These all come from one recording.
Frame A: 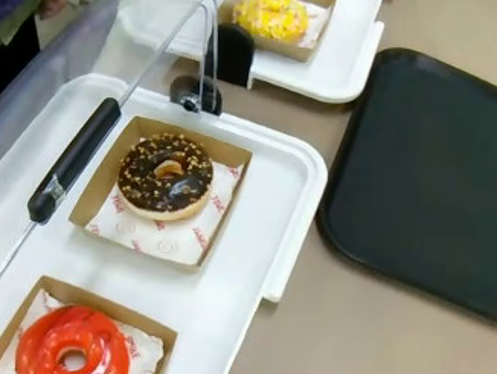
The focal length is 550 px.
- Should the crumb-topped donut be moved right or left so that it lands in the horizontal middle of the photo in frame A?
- right
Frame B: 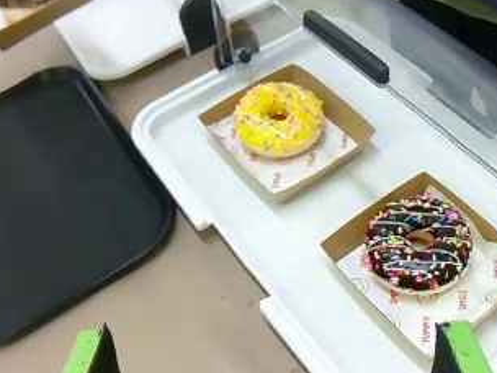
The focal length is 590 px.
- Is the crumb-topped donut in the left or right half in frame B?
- right
